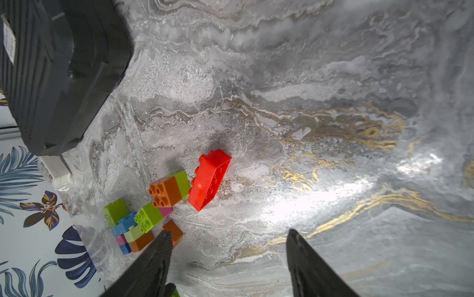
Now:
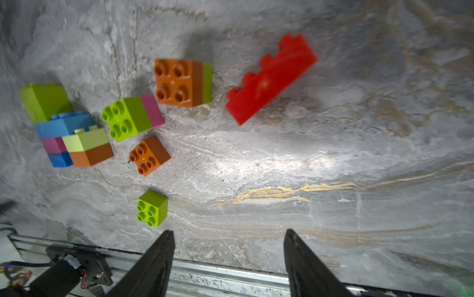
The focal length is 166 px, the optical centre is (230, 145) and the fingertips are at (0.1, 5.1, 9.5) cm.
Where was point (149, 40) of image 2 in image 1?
[154, 164]
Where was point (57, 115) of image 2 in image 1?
[120, 220]
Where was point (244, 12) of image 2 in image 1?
[189, 139]
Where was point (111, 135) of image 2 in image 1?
[141, 230]
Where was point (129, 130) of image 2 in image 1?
[148, 226]
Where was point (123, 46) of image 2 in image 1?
[143, 171]
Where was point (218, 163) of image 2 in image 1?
[209, 232]
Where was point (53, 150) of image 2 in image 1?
[121, 243]
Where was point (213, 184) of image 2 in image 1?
[212, 249]
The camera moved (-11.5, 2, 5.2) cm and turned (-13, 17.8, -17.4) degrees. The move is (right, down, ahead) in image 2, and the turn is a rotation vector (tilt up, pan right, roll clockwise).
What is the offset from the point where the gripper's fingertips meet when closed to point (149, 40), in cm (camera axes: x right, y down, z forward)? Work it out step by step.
Match in image 1: (154, 164)
Lens distortion: small
Corrected for the turn = (154, 164) rotated by (13, -17.8, 17.4) degrees = (80, 87)
Parallax in x = 80 − 149 = -69 px
Pixels from centre = 80 − 230 = -150 px
Depth = (focal length × move right − pixels from centre × move ahead) / parallax = (166 × (-11.5) − (-150) × 5.2) / (-69) = (-1909 − (-780)) / (-69) = -1129 / (-69) = 16.4 cm
Right of the camera ≈ -7.9 cm
Down from the camera ≈ -9.6 cm
Offset = (right, down, depth) − fingertips = (-7.9, -9.6, 16.4) − (0.1, 5.1, 9.5) = (-8.0, -14.7, 6.9) cm
Between the fingers? no
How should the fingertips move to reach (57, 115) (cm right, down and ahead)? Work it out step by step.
Match in image 1: (120, 220)
Lens distortion: small
Corrected for the turn = (120, 220) rotated by (13, -17.8, 17.4) degrees = (16, 142)
Parallax in x = 16 − 57 = -41 px
Pixels from centre = 16 − 230 = -214 px
Depth = (focal length × move right − pixels from centre × move ahead) / parallax = (166 × (-11.5) − (-214) × 5.2) / (-41) = (-1909 − (-1112.8)) / (-41) = -796.2 / (-41) = 19.4 cm
Right of the camera ≈ -20.2 cm
Down from the camera ≈ -3.2 cm
Offset = (right, down, depth) − fingertips = (-20.2, -3.2, 19.4) − (0.1, 5.1, 9.5) = (-20.3, -8.3, 9.9) cm
Between the fingers? no
